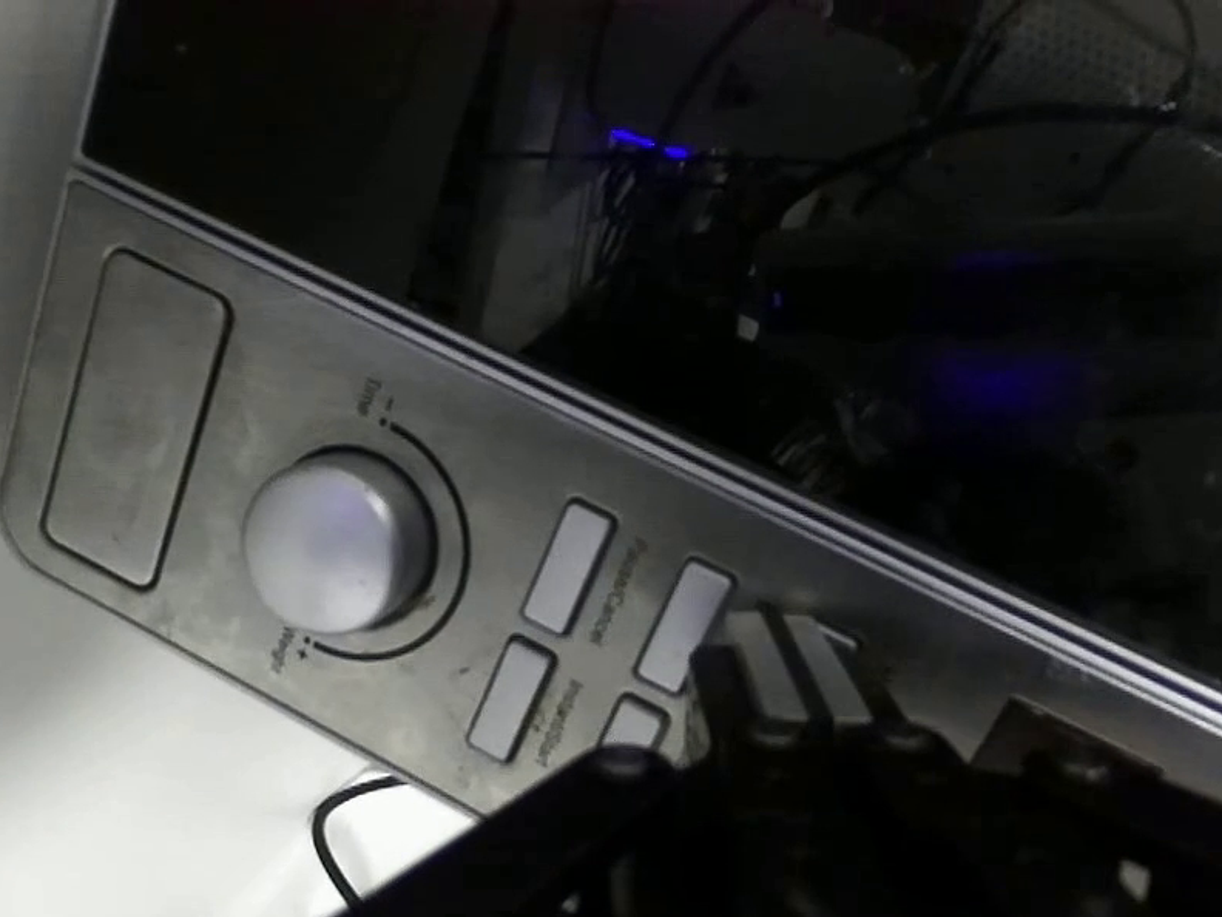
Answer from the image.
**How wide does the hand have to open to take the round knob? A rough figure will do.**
Approx. 33 millimeters

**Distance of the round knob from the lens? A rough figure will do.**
Approx. 190 millimeters

